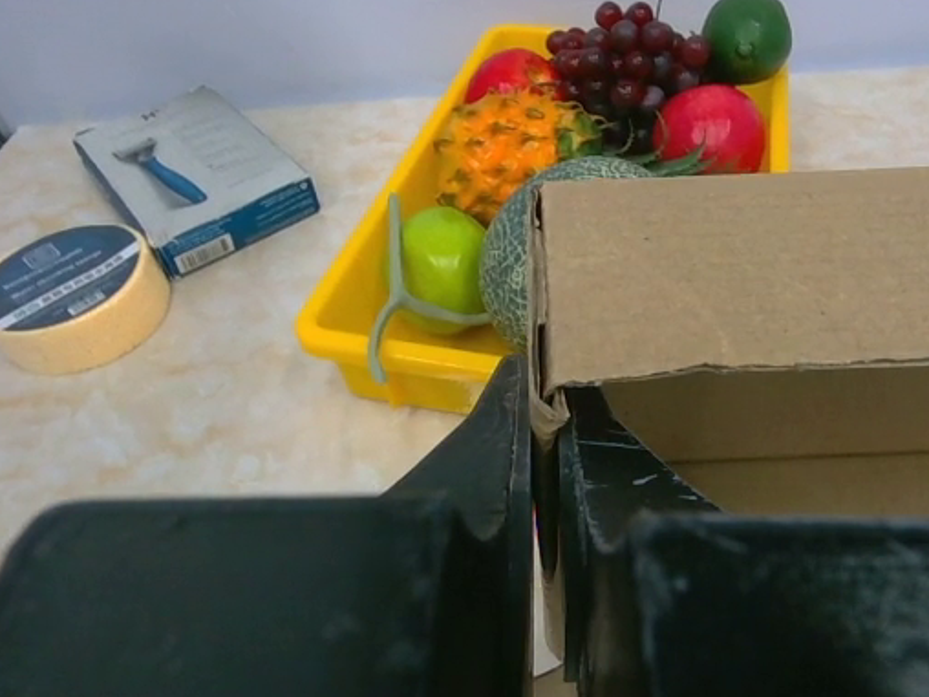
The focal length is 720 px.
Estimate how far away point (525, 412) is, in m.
0.11
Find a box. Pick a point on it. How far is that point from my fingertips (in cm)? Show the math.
Where the fingertips would meet: pixel (549, 373), depth ≈ 14.9 cm
Box: pixel (189, 171), depth ≈ 52.3 cm
Ahead = object depth − fingertip depth = 52.3 − 14.9 = 37.4 cm
Right of the fingertips ≈ -26.3 cm
Down from the fingertips ≈ -10.0 cm
Total distance = √(ahead² + right² + down²) = √(37.4² + (-26.3)² + (-10.0)²) = 46.8 cm
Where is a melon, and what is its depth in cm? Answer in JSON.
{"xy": [505, 244], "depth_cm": 34.3}
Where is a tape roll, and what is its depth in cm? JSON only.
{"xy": [79, 297], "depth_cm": 42.2}
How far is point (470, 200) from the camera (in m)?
0.43
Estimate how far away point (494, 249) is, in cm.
34.9
